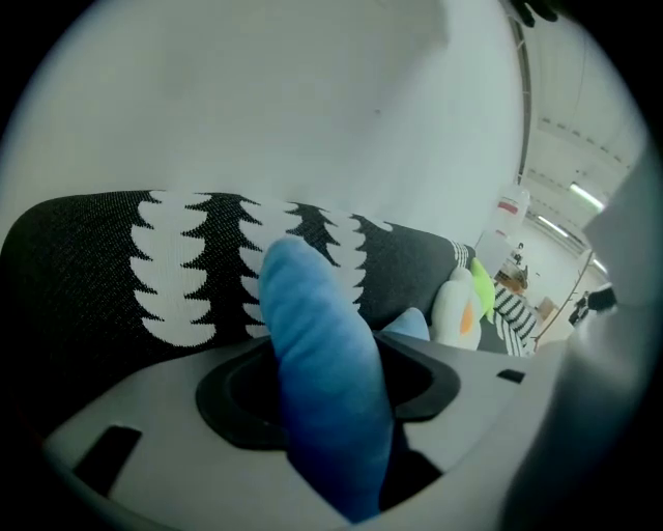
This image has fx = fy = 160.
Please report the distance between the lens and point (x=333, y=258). Around 12.7 cm
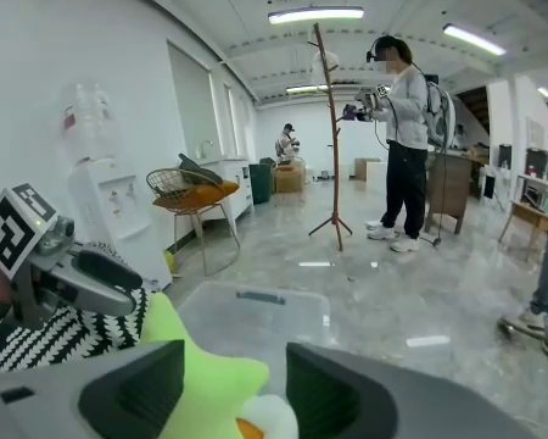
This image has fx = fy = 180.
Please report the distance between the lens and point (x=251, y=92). Around 469.5 cm
